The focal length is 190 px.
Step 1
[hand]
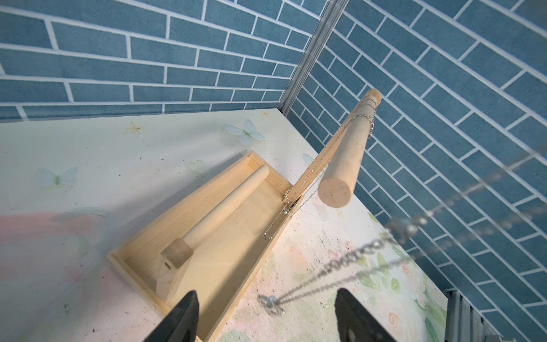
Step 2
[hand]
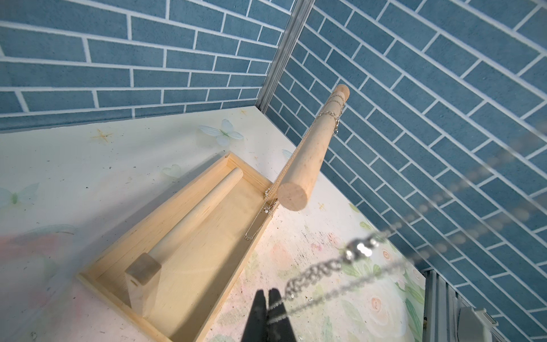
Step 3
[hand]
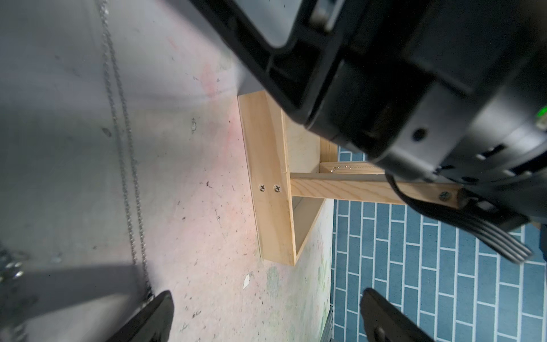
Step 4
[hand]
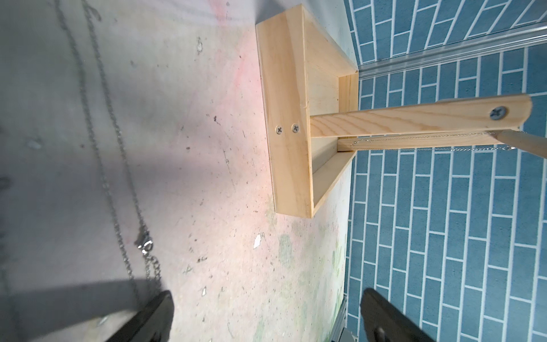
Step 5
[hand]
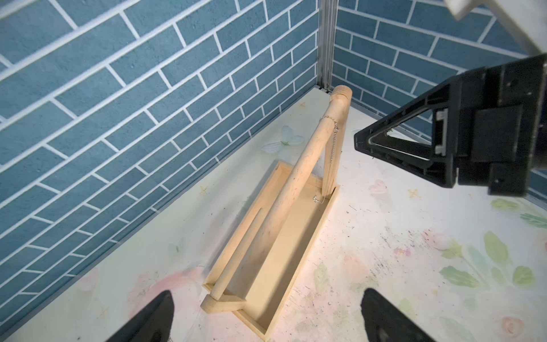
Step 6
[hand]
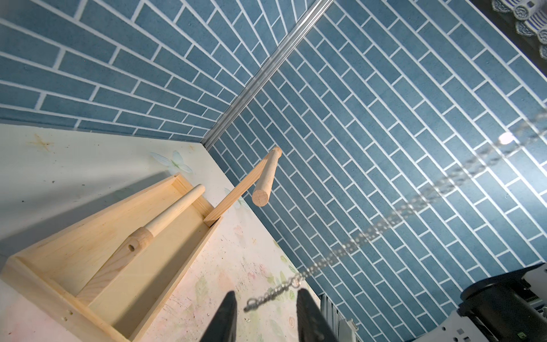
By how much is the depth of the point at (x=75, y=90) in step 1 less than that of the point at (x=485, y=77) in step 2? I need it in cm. 5.2
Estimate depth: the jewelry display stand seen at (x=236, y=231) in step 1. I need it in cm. 33.5
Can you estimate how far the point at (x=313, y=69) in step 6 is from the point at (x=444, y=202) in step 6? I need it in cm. 57.5
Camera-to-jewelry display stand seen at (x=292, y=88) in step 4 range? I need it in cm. 14.7
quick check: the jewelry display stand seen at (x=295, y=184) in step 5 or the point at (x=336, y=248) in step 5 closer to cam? jewelry display stand seen at (x=295, y=184) in step 5
